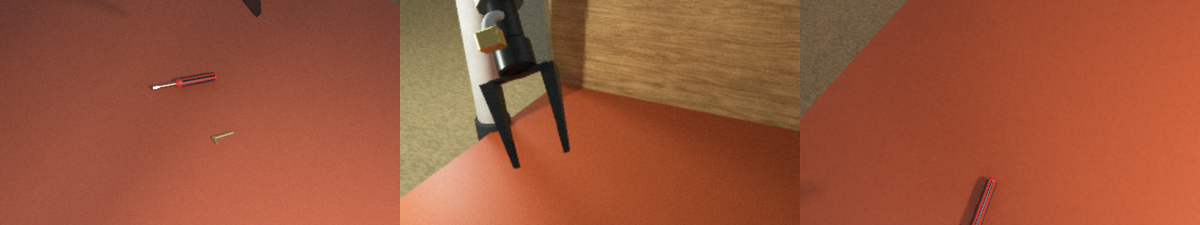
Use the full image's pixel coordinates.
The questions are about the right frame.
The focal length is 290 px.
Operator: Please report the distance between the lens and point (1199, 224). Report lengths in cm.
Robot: about 28.3 centimetres
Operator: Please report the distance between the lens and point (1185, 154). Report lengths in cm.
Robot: about 32.0 centimetres
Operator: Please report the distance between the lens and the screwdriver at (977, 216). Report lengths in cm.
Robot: about 36.4 centimetres
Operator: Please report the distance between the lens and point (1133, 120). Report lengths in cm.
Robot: about 36.3 centimetres
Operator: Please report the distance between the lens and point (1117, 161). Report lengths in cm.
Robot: about 34.6 centimetres
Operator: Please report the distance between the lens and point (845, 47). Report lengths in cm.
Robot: about 195.7 centimetres
